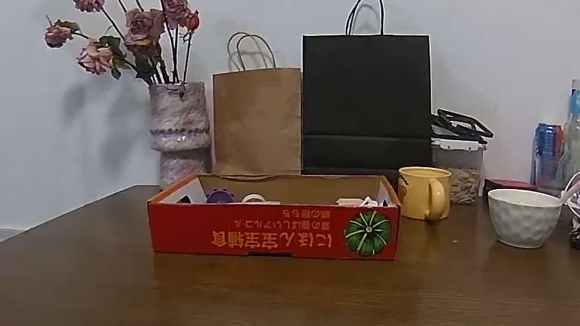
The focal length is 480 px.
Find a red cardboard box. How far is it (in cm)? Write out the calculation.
Pixel: (308, 225)
Edges: (148, 216), (398, 217)
Span in the image = sqrt((398 - 148)^2 + (217 - 216)^2) = 250 px
Physical span ≈ 32.4 cm
Depth = focal length * physical span / span in the image = 480 * 32.4 / 250 = 62.2 cm
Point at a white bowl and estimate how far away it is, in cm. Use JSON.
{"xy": [523, 217], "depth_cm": 57.1}
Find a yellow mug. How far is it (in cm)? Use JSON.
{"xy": [422, 184], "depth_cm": 74.6}
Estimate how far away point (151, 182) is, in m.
1.202
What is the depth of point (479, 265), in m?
0.545
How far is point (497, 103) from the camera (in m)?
0.873
